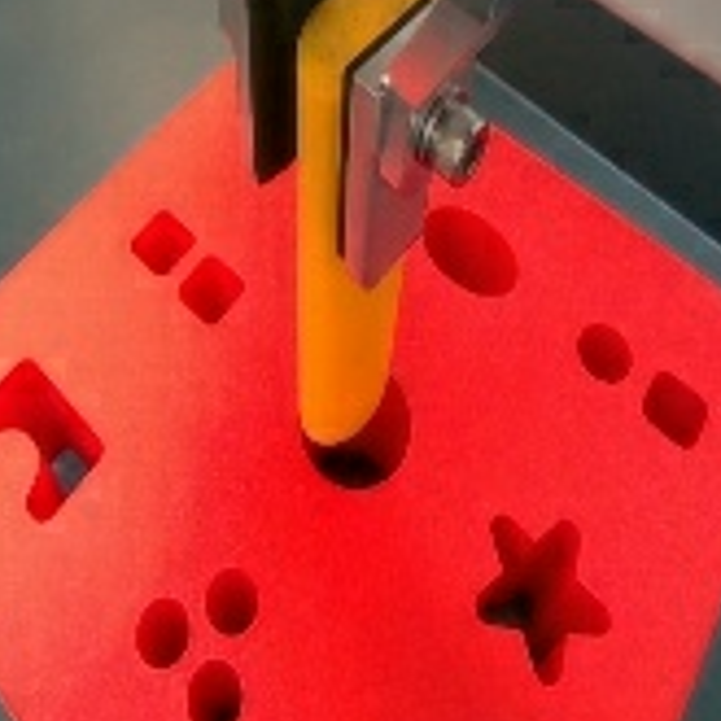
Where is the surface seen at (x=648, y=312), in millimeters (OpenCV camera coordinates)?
(100, -13, 246)

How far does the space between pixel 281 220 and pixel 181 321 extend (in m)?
0.05

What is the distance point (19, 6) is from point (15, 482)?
257 mm

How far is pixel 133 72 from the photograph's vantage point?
34.8 cm

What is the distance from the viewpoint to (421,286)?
0.797 ft

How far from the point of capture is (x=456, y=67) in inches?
4.40

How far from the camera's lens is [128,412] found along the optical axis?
21.4 centimetres

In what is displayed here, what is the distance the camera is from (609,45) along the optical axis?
315mm

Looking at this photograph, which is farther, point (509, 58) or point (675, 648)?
point (509, 58)

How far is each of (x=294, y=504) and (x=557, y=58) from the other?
0.733 feet

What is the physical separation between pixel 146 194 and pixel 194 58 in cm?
12.9

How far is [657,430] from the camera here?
0.745 feet

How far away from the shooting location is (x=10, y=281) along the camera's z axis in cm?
23.0

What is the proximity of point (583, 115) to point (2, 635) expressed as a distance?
299 mm

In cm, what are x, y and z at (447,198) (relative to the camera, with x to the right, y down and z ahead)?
(3.2, -4.6, 26.0)

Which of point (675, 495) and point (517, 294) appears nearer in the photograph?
point (675, 495)

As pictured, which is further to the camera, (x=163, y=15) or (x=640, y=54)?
(x=163, y=15)

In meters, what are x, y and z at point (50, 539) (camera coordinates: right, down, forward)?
(-0.091, 0.040, 0.195)

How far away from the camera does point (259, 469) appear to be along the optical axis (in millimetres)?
210

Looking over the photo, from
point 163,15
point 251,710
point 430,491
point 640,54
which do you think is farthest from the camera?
point 163,15

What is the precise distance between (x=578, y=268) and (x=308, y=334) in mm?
115

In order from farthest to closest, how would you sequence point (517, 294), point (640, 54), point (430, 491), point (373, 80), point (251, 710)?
point (640, 54) > point (517, 294) > point (430, 491) > point (251, 710) > point (373, 80)

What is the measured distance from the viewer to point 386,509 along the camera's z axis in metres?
0.21
